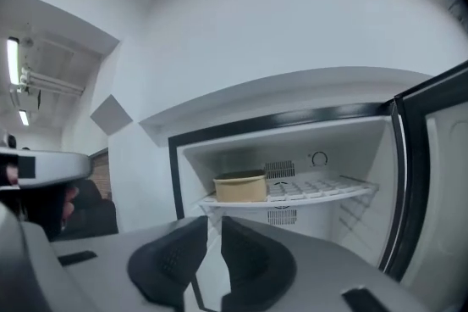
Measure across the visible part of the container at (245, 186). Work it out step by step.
Actual size: about 9.5 cm
Edge pixels: (215, 186), (266, 185)
Size in pixels = sqrt((266 - 215)^2 + (186 - 185)^2) = 51 px
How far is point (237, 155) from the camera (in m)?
0.402
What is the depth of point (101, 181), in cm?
128.3
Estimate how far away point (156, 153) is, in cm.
81.4
